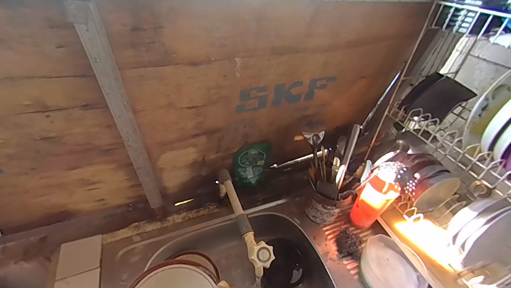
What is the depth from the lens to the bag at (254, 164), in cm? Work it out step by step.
Edges: (252, 143), (252, 186)
Actual span parallel to the image plane ≈ 13.5 cm
Span in pixels = 186 − 143 = 43 px
Focal length ≈ 240 px
Depth = focal length × actual span ÷ span in pixels = 240 × 13.5 ÷ 43 = 75.3 cm
